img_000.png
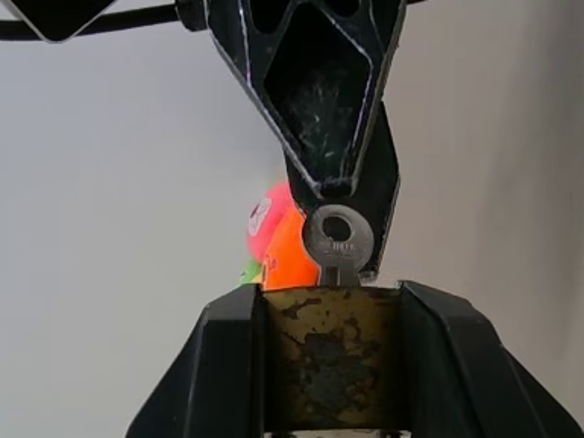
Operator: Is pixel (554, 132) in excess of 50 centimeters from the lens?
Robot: Nope
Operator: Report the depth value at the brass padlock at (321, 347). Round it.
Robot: Around 9 centimeters.
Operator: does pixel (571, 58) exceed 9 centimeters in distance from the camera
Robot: Yep
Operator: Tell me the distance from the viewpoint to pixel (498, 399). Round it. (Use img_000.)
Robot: 7 centimeters or so.
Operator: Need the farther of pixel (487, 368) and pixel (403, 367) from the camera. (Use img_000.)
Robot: The farther one is pixel (403, 367).
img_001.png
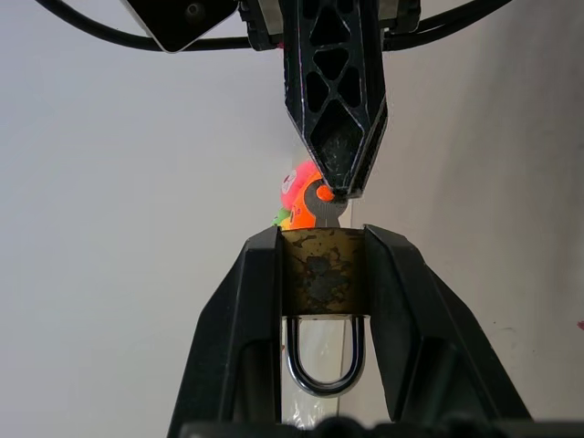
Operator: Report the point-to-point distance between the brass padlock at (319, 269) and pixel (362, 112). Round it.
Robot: Roughly 4 centimeters in a straight line.
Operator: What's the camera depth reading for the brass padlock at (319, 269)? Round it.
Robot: Around 9 centimeters.
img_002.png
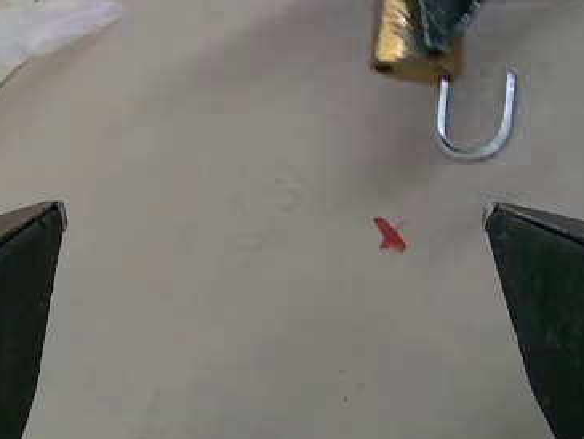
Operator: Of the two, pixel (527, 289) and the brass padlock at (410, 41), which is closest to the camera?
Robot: Should be pixel (527, 289).
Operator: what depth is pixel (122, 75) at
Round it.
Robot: It's 29 centimeters away.
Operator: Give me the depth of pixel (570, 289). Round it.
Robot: The camera is 9 centimeters from pixel (570, 289).
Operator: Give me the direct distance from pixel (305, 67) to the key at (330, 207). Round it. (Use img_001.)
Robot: That's roughly 4 centimeters.
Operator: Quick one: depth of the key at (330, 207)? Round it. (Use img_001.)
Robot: That's 10 centimeters.
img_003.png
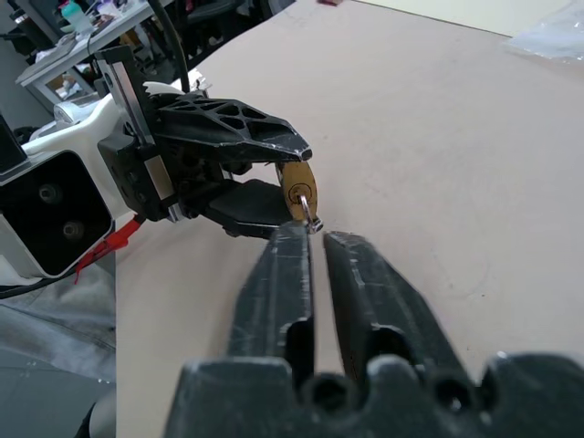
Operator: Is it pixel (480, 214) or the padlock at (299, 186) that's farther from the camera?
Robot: The farther one is pixel (480, 214).
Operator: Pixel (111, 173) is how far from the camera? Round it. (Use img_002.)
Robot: The camera is 25 centimeters from pixel (111, 173).
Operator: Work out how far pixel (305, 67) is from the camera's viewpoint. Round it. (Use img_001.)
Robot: Looks like 9 centimeters.
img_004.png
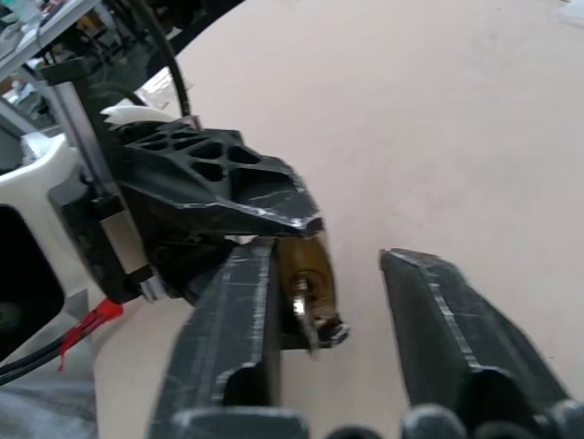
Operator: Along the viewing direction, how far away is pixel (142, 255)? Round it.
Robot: Pixel (142, 255) sits about 15 centimeters away.
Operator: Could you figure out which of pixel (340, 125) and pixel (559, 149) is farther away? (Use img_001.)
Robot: Pixel (559, 149) is more distant.
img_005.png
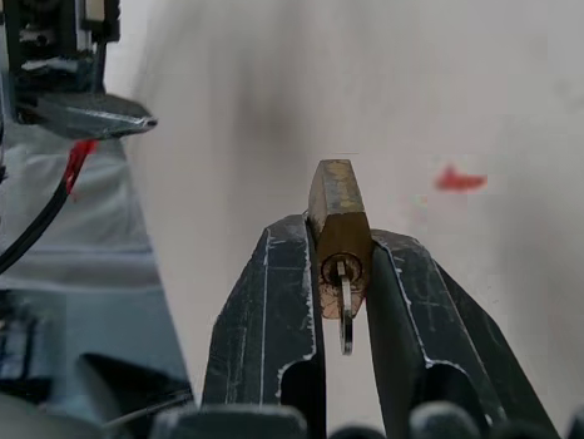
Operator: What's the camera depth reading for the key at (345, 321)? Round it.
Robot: It's roughly 9 centimeters from the lens.
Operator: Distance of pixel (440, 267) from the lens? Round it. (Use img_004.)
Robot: Estimated at 8 centimeters.
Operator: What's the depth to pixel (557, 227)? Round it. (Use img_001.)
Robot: Around 15 centimeters.
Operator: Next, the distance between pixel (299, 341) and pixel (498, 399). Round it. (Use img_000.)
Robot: approx 3 centimeters
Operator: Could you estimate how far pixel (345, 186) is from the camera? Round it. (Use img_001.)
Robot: 9 centimeters.
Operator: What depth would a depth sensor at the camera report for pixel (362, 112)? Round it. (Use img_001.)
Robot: The camera is 9 centimeters from pixel (362, 112).
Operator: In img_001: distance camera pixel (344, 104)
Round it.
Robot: Roughly 9 centimeters from the viewpoint.
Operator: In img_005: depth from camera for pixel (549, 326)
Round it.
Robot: It's about 12 centimeters away.
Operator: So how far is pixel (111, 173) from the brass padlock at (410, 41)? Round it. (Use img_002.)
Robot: They're about 14 centimeters apart.
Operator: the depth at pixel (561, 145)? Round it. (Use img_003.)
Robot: 21 centimeters from the camera.
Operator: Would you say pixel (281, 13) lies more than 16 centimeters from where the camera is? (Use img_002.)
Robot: Yep
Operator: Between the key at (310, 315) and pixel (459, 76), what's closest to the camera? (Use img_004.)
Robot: The key at (310, 315) is closest.
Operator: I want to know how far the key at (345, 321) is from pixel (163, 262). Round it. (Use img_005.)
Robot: Just about 22 centimeters.
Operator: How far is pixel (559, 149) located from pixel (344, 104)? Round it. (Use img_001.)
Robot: That's roughly 13 centimeters.
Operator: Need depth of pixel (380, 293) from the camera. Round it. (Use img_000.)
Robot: I'd estimate 9 centimeters.
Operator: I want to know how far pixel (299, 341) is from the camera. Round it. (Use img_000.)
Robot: The camera is 9 centimeters from pixel (299, 341).
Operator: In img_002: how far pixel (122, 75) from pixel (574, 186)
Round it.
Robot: I'd say 20 centimeters.
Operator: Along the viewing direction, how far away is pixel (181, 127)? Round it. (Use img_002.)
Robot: I'd say 25 centimeters.
